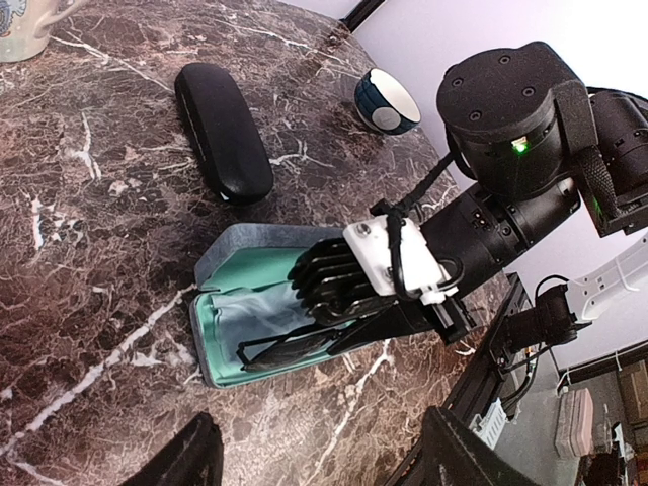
Distance from the end of the fingers to the black oblong case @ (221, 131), please. Reply in plain English.
It's 10.0 inches.
